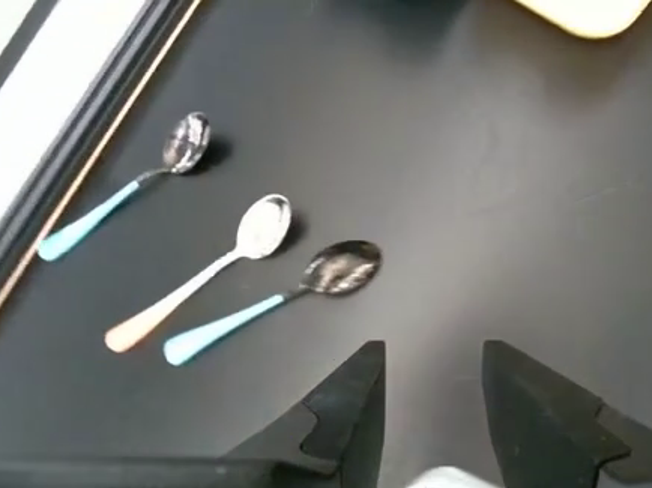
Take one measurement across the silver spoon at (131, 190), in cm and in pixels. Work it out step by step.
True span ≈ 16.5 cm
Endpoints: (51, 260), (208, 125)
Span in the image = √((208 − 51)² + (260 − 125)²) = 207 px
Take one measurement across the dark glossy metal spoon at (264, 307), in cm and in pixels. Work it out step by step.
True span ≈ 17.3 cm
Endpoints: (165, 357), (379, 250)
Span in the image = √((379 − 165)² + (357 − 250)²) = 239 px
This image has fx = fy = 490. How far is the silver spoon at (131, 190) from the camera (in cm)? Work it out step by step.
Distance from the camera = focal length × true span / span in the image = 490 × 16.5 / 207 = 39.1 cm
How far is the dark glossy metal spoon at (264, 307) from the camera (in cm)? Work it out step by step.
Distance from the camera = focal length × true span / span in the image = 490 × 17.3 / 239 = 35.5 cm
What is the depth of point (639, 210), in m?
0.322
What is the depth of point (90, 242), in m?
0.379
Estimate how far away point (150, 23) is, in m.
0.387
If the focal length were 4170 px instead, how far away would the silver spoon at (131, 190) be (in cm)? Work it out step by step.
Distance from the camera = focal length × true span / span in the image = 4170 × 16.5 / 207 = 332.4 cm
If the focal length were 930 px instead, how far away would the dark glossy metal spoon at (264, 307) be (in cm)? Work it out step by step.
Distance from the camera = focal length × true span / span in the image = 930 × 17.3 / 239 = 67.3 cm
